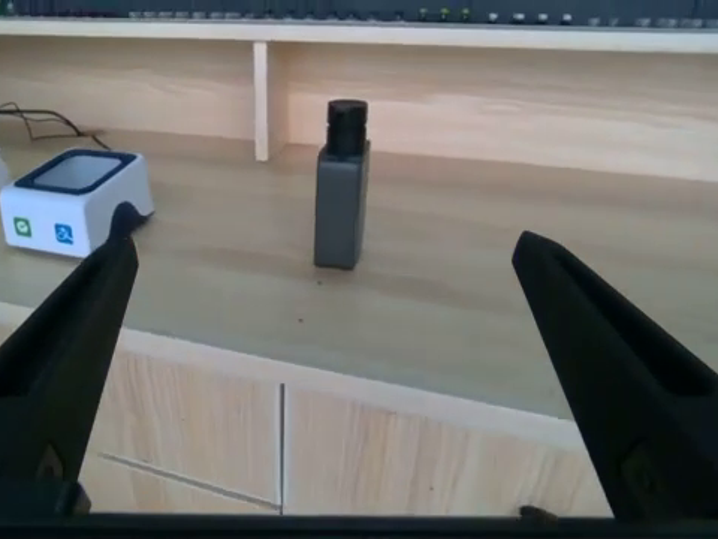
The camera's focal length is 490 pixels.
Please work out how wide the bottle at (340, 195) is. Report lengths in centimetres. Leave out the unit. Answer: 3.7
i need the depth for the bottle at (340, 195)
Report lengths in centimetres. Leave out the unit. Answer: 37.4
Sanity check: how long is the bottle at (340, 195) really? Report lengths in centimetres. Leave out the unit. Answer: 13.0
